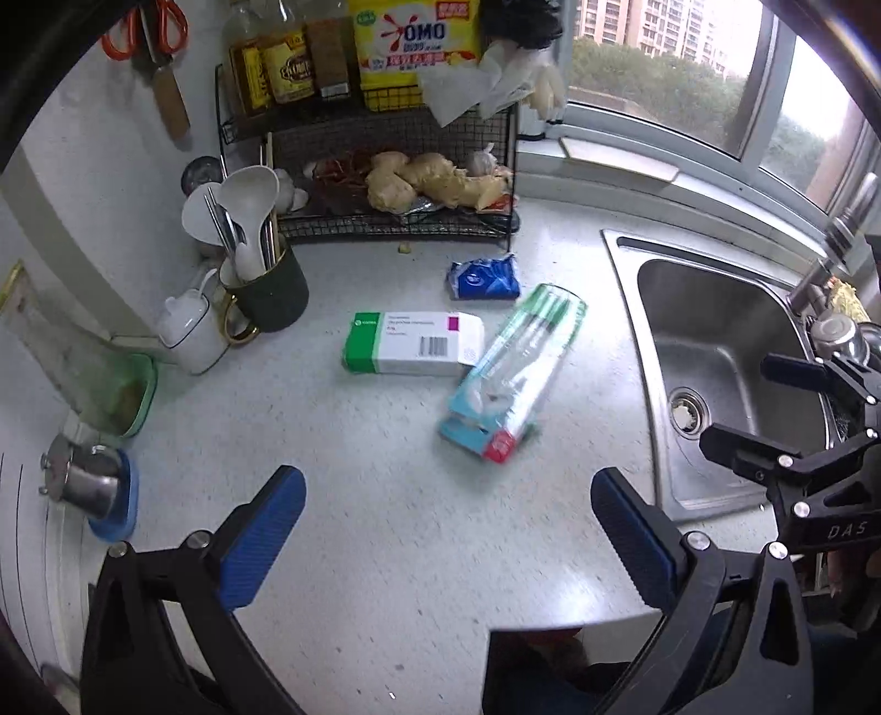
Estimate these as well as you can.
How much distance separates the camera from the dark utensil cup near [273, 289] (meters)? 0.317 meters
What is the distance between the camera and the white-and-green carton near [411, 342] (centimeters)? 32.0 centimeters
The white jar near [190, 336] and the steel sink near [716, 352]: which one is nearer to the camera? the white jar
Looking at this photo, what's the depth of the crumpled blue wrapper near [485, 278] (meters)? 0.368 meters
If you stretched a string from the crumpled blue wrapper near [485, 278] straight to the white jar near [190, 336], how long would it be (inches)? 13.3 inches
